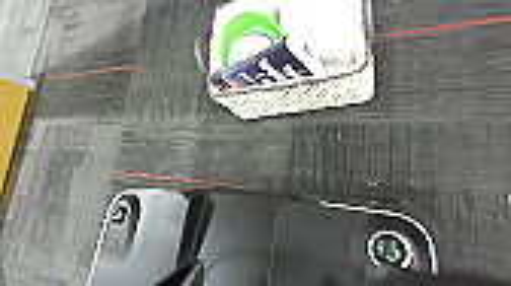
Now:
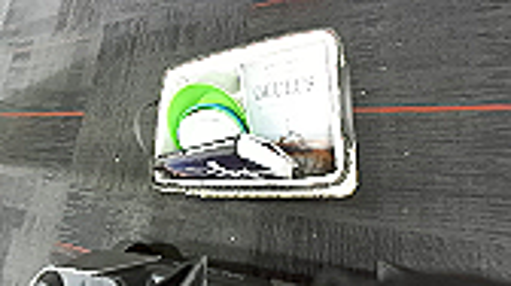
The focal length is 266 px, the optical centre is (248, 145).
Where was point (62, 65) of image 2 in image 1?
[110, 30]
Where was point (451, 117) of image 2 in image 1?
[452, 32]
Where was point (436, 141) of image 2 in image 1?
[439, 53]
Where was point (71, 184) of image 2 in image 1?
[125, 124]
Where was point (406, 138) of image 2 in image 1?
[414, 53]
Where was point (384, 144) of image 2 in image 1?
[397, 60]
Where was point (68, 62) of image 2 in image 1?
[116, 26]
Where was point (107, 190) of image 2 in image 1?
[159, 124]
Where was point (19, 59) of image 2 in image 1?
[68, 29]
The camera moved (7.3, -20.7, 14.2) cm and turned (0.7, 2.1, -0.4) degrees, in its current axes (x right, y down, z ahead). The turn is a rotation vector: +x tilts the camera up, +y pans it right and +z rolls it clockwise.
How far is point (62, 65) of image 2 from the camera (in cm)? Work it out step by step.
In image 1: (110, 30)
Lens distortion: small
Corrected for the turn = (110, 30) rotated by (-0.7, -2.1, 0.4) degrees = (99, 31)
Shift in x = 99 - 62 = 37 px
Pixels from centre = 99 - 248 = -149 px
Depth = (focal length · move right - pixels from centre · move ahead) / shift = (266 · 7.3 - (-149) · 14.2) / 37 = (1941.8 - (-2115.8)) / 37 = 4057.6 / 37 = 109.7 cm
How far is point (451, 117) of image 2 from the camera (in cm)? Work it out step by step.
In image 1: (452, 32)
Lens distortion: small
Corrected for the turn = (452, 32) rotated by (-0.7, -2.1, 0.4) degrees = (437, 40)
Shift in y = 40 - 117 = -77 px
Pixels from centre = 40 - 145 = -105 px
Depth = (focal length · move down - pixels from centre · move ahead) / shift = (266 · (-20.7) - (-105) · 14.2) / (-77) = (-5506.2 - (-1491)) / (-77) = -4015.2 / (-77) = 52.1 cm
